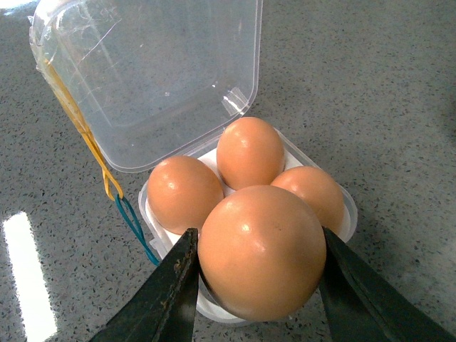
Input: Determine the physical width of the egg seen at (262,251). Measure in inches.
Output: Somewhere near 1.5 in.
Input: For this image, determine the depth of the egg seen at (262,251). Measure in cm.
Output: Around 7.6 cm.
